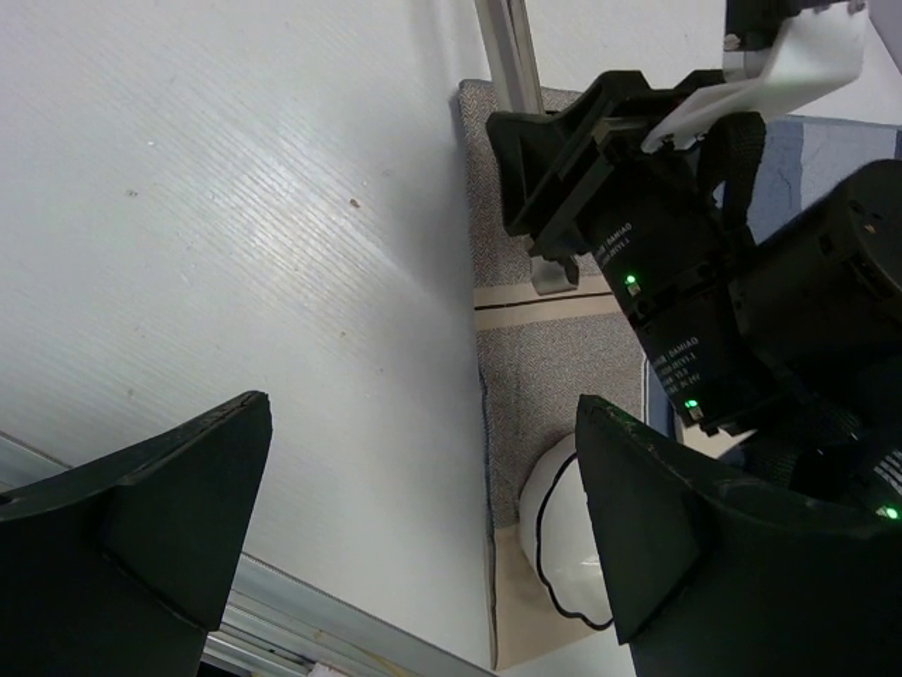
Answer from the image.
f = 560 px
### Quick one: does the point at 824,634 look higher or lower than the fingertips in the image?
lower

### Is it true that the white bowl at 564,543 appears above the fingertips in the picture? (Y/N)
N

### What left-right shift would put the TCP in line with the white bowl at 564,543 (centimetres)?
right 9.6

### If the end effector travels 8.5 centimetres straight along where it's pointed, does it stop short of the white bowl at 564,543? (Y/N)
N

